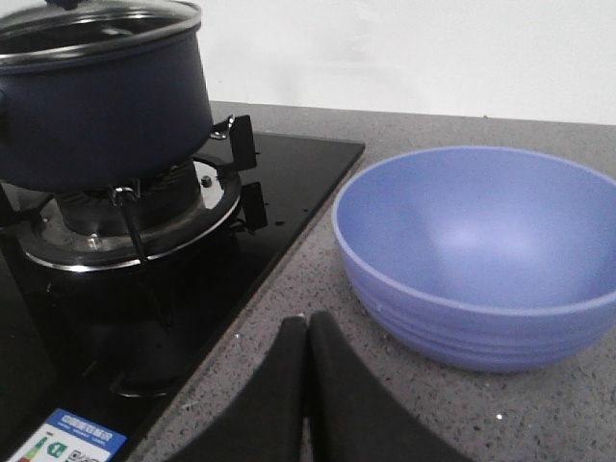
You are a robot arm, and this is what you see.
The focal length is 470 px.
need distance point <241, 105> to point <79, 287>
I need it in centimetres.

37 centimetres.

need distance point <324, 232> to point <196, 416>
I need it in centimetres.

17 centimetres.

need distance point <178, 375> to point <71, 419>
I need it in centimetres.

5 centimetres.

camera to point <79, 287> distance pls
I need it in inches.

13 inches.

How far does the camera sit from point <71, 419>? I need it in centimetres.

23 centimetres.

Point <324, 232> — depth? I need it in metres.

0.36 metres.

